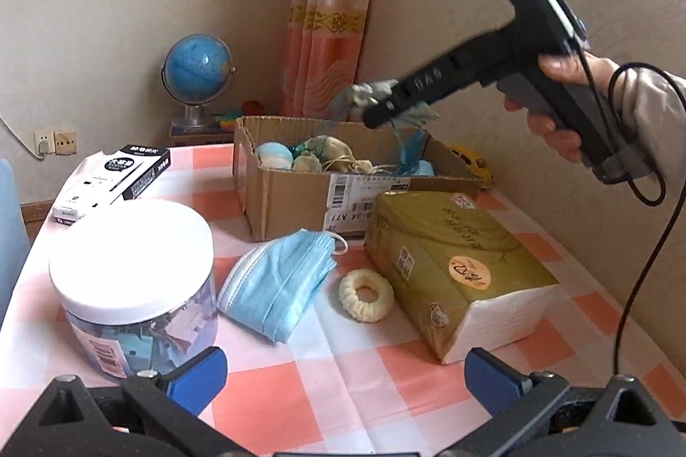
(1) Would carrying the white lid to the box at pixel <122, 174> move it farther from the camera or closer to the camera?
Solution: farther
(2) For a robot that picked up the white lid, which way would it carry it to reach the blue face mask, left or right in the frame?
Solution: right
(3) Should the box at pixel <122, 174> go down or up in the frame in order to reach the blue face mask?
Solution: down
